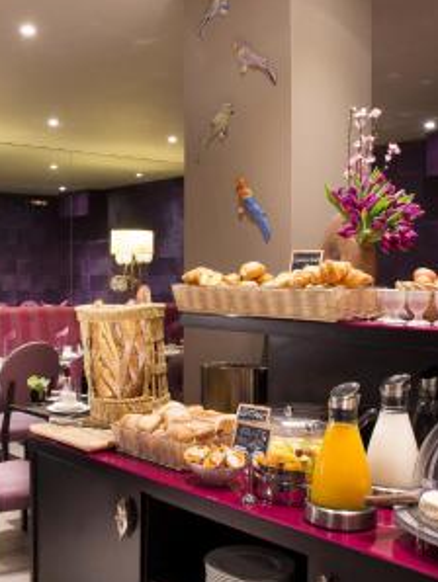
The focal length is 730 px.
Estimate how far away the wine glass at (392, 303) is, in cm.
170.9
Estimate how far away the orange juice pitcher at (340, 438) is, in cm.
136.0
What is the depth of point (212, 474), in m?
1.613
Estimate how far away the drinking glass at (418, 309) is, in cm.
164.9
